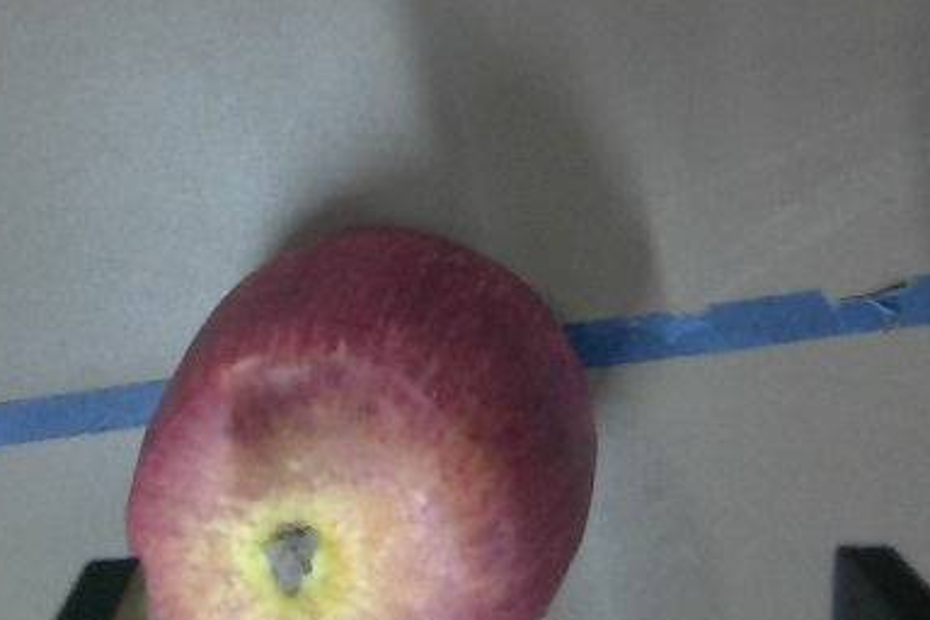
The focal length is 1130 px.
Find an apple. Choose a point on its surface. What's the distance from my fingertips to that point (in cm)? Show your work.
Where the fingertips would meet: at (482, 577), depth: about 16.0 cm
Apple: at (364, 480), depth: about 16.4 cm
Forward = object depth - fingertip depth = 16.4 - 16.0 = 0.4 cm
Right of the fingertips: about -1.7 cm
Down from the fingertips: about -1.3 cm
Distance = sqrt(forward^2 + right^2 + down^2) = sqrt(0.4^2 + (-1.7)^2 + (-1.3)^2) = 2.2 cm
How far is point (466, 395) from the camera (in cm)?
16.5
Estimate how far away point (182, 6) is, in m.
0.21
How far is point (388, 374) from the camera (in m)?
0.16
